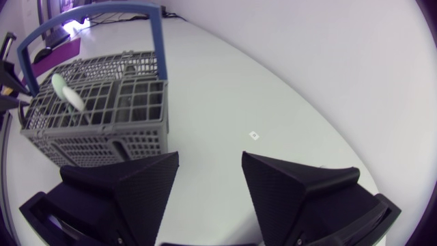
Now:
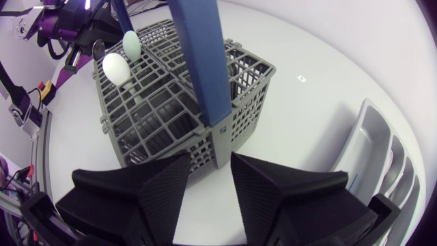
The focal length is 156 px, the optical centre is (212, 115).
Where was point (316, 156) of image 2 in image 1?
[252, 222]
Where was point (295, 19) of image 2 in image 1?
[266, 59]
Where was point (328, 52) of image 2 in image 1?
[293, 100]
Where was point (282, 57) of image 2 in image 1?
[238, 106]
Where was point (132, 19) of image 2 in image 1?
[105, 27]
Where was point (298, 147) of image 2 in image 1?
[234, 213]
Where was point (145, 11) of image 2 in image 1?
[120, 22]
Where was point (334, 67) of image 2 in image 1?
[295, 119]
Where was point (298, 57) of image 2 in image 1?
[257, 107]
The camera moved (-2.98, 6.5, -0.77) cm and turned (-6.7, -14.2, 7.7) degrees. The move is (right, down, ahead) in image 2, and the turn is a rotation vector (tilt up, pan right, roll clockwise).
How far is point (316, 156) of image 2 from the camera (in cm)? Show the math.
Match in image 1: (252, 222)
Lens distortion: too large to triangulate
Estimated depth ≈ 19.0 cm
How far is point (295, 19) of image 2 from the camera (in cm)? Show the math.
Match in image 1: (266, 59)
Lens distortion: too large to triangulate
Estimated depth ≈ 42.6 cm
